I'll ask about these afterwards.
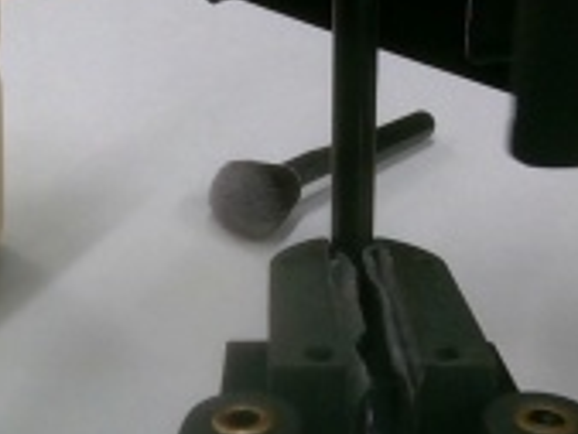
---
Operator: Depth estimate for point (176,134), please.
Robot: The depth is 37.5 centimetres.
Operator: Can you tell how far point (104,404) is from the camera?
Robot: It's 22.7 centimetres away.
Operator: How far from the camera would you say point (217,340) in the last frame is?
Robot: Its depth is about 26.1 centimetres.
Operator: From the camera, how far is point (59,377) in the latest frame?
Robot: It's 23.2 centimetres away.
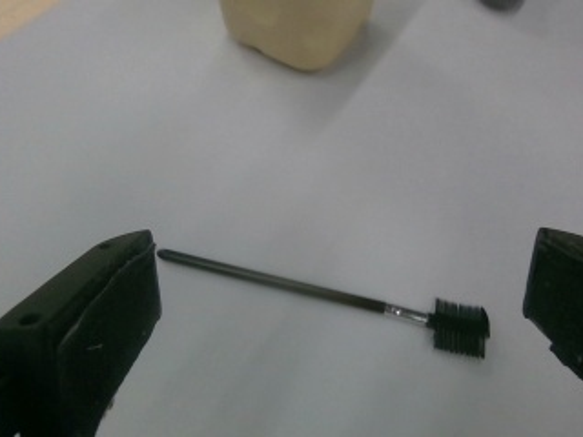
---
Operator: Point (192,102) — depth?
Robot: It's about 24.5 centimetres away.
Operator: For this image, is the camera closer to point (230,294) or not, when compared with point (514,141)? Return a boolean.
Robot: true
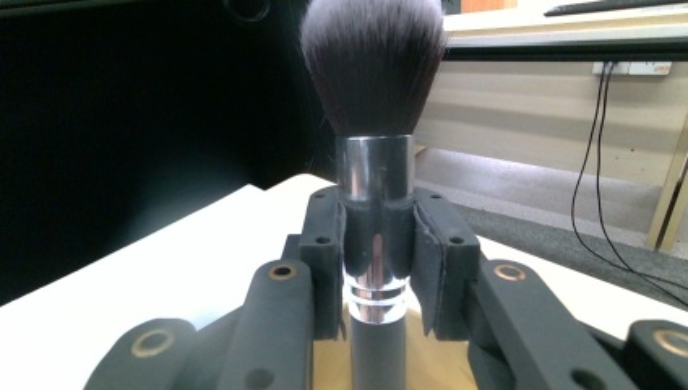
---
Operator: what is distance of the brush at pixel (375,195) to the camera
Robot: Around 7.8 centimetres.
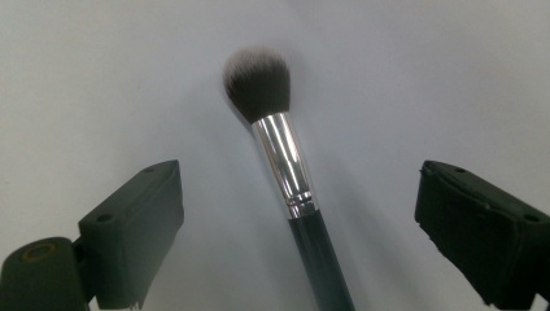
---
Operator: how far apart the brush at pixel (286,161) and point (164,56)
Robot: Roughly 9.3 centimetres.
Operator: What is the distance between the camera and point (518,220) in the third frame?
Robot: Point (518,220) in the third frame sits about 145.0 centimetres away.
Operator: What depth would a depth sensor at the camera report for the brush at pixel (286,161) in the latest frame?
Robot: That's 13.7 centimetres.
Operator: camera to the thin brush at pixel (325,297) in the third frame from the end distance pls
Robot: It's roughly 19.1 centimetres from the lens.
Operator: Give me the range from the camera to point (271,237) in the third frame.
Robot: 42.1 centimetres from the camera.
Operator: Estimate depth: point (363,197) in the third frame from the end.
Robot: Roughly 21.6 centimetres.
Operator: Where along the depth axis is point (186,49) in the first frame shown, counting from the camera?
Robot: Around 46.5 centimetres.
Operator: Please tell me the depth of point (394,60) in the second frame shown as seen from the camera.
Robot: The camera is 26.0 centimetres from point (394,60) in the second frame shown.
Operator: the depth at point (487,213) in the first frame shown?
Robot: Looks like 37.3 centimetres.
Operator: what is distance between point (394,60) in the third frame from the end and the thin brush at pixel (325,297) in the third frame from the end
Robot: Just about 16.7 centimetres.
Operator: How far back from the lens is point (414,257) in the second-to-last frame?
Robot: Somewhere near 8.9 centimetres.
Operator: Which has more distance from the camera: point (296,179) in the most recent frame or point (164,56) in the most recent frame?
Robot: Point (164,56) in the most recent frame sits farther back.
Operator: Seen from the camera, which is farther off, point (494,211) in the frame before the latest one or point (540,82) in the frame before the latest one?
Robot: I'd go with point (494,211) in the frame before the latest one.
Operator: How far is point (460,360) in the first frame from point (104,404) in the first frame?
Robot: It comes to 17.4 centimetres.
